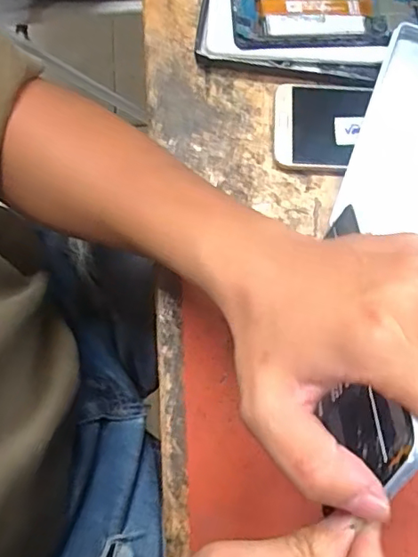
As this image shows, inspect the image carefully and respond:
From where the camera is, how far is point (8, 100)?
0.331m

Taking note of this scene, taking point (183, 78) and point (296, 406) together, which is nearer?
point (296, 406)

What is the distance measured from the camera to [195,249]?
272 millimetres

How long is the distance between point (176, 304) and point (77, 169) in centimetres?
11.4

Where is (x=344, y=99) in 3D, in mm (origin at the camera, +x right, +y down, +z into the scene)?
(109, -143, 403)

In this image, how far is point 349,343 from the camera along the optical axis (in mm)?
201

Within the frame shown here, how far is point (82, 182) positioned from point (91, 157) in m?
0.016

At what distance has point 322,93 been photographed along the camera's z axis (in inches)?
16.05

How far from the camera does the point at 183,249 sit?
10.90 inches

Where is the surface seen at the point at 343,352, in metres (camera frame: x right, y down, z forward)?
(0.053, 0.028, 0.203)

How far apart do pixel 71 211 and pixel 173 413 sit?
5.65 inches

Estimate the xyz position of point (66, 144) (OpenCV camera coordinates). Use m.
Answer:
(-0.078, -0.078, 0.322)

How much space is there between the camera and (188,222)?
0.909 feet

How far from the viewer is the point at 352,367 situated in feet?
0.661

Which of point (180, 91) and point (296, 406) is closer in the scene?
point (296, 406)

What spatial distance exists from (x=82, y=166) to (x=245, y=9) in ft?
0.655

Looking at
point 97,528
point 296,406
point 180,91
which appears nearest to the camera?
point 296,406

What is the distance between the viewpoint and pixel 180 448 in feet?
1.179

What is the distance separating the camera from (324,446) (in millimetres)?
208

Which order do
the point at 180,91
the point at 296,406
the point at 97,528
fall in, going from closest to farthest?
1. the point at 296,406
2. the point at 180,91
3. the point at 97,528

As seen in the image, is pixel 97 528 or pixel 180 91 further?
pixel 97 528

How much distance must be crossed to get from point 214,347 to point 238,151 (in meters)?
0.149

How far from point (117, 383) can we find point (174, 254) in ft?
0.903
